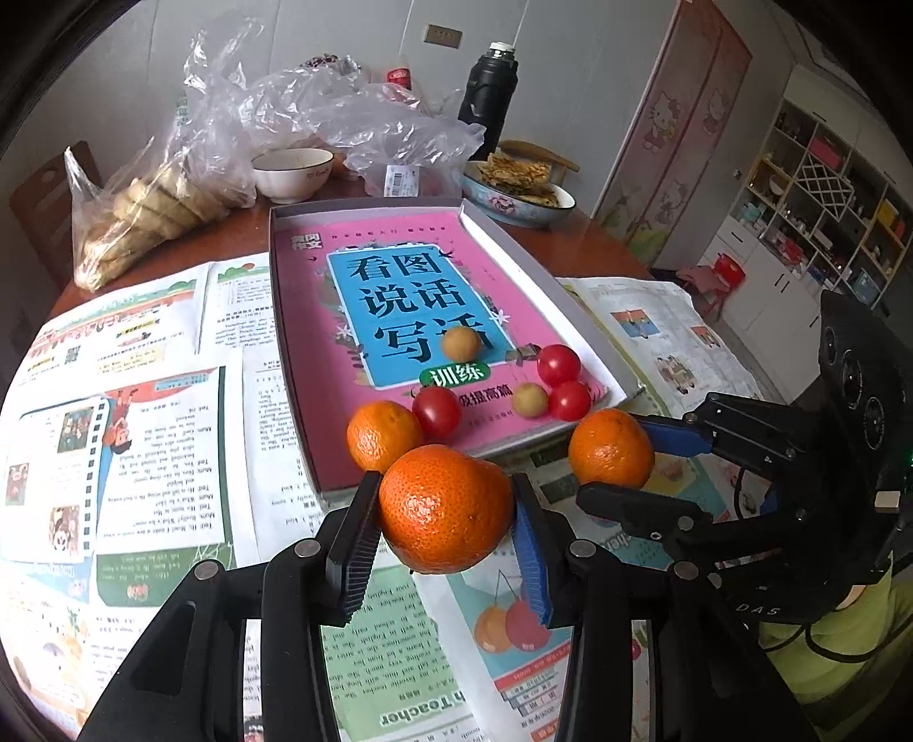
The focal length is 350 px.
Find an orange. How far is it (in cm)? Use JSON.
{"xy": [445, 503], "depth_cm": 9.3}
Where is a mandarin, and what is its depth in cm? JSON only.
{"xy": [382, 431], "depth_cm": 16.3}
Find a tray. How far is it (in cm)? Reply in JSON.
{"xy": [372, 279], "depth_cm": 28.8}
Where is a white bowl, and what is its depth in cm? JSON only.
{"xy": [290, 176], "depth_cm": 33.5}
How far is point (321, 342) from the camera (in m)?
0.23
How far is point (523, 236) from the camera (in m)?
0.44
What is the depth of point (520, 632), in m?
0.15
